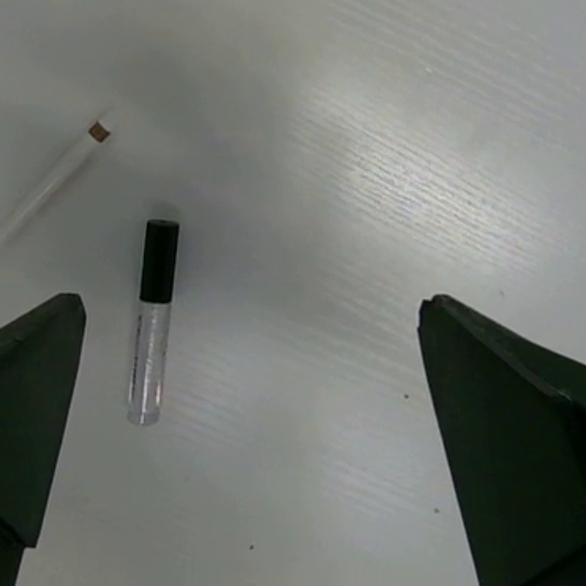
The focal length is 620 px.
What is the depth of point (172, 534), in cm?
29.2
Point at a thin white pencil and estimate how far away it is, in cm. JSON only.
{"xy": [100, 131], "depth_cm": 26.2}
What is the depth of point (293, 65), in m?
0.257
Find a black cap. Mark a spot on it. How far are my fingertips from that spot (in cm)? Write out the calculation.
Where the fingertips would meet: pixel (249, 305), depth ≈ 14.9 cm
Black cap: pixel (163, 231), depth ≈ 25.8 cm
Ahead = object depth − fingertip depth = 25.8 − 14.9 = 10.9 cm
Right of the fingertips ≈ -3.8 cm
Down from the fingertips ≈ -1.5 cm
Distance = √(ahead² + right² + down²) = √(10.9² + (-3.8)² + (-1.5)²) = 11.6 cm
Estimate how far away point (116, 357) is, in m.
0.277
